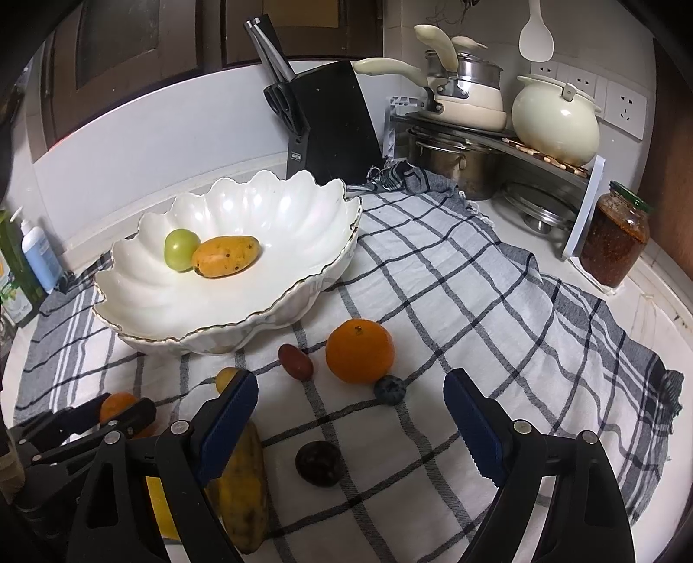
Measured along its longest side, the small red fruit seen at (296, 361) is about 1.3 in.
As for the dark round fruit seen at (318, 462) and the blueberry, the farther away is the blueberry.
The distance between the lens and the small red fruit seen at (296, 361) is 7.2 in.
